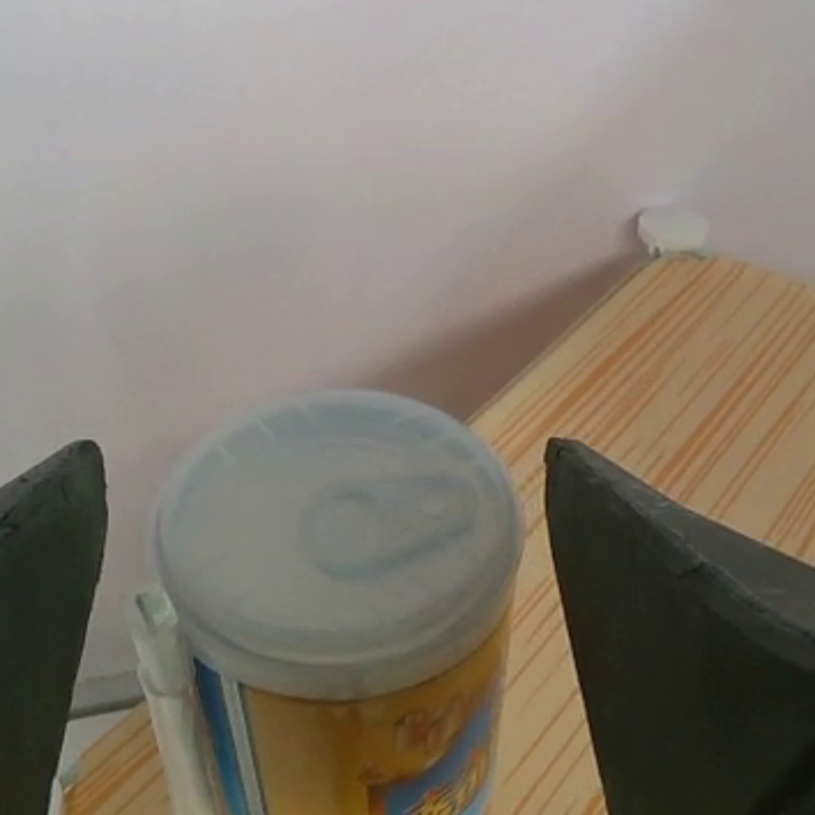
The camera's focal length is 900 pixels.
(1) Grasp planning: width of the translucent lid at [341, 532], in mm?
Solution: About 61 mm, judging by the image.
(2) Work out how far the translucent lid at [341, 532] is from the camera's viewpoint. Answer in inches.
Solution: I'd say 6.0 in.
